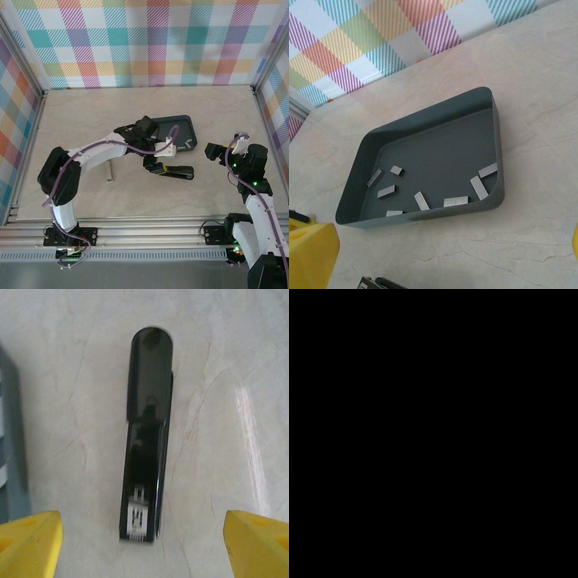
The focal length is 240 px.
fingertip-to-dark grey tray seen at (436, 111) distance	0.321 meters.
